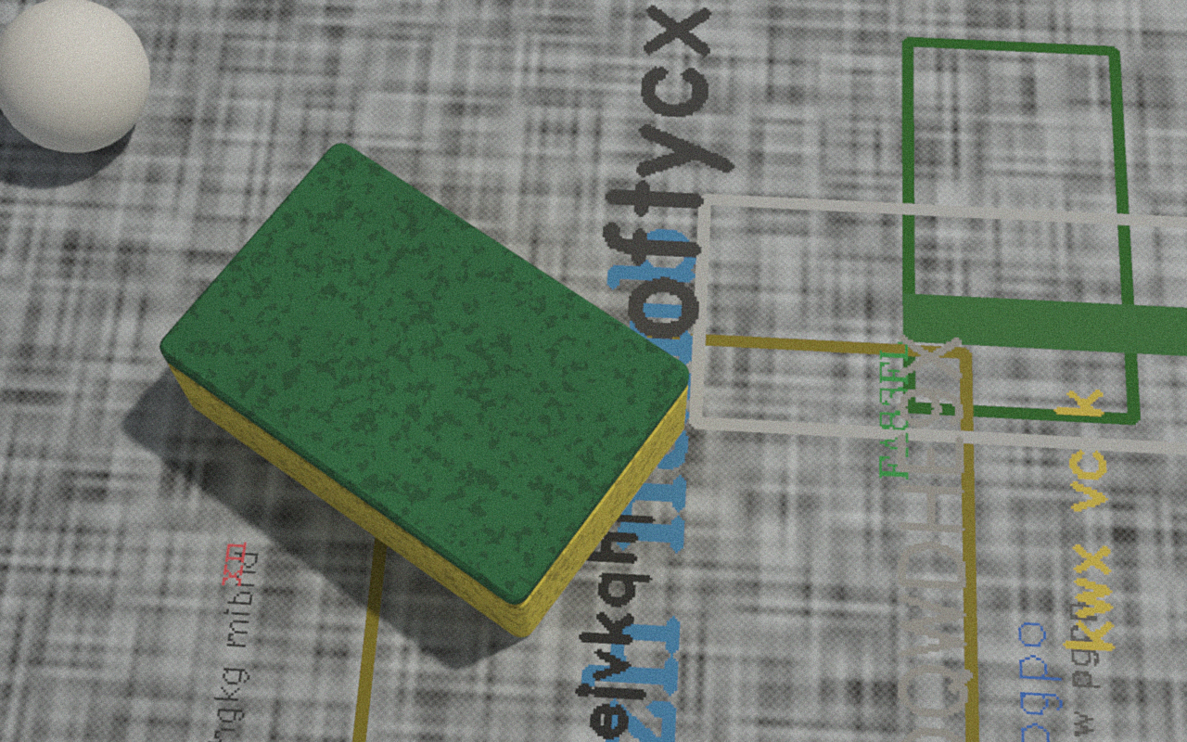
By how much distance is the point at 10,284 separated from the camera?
479mm

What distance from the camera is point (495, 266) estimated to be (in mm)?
439

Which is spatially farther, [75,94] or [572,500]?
[75,94]

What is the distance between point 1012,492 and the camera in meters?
0.454

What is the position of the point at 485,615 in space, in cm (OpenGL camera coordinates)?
(-2.6, -5.9, -44.2)

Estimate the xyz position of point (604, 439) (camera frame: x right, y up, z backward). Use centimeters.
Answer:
(0.2, -1.6, -42.2)

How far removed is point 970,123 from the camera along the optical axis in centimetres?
49.4

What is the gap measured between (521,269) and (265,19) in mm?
125

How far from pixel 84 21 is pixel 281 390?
4.52 inches

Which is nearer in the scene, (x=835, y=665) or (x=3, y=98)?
(x=835, y=665)

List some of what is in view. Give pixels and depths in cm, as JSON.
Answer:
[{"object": "sponge", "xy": [430, 385], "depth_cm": 42.7}]

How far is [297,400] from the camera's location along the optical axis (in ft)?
1.399

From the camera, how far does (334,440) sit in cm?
42.3

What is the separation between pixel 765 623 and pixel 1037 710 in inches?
2.62

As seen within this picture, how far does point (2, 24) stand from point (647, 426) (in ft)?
0.736

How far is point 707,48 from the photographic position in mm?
504

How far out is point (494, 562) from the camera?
41.1cm
